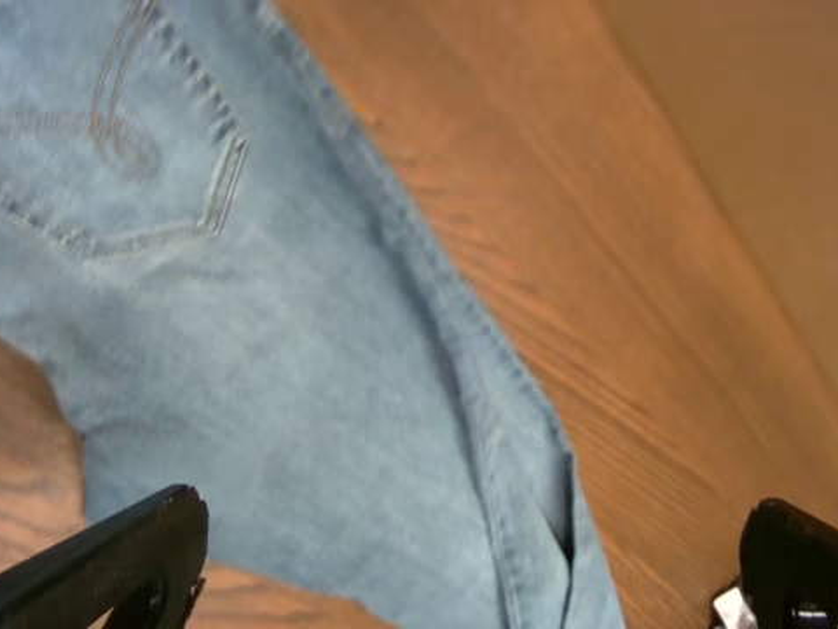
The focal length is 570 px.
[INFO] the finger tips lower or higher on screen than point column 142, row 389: Lower
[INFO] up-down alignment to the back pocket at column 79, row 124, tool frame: Up: 34 mm
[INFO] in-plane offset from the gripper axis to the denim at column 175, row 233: Left: 169 mm, down: 24 mm
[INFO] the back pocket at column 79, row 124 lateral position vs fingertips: Left: 205 mm
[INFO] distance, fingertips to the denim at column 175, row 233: 288 mm
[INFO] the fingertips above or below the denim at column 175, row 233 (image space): Below
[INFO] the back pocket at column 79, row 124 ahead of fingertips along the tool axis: 231 mm
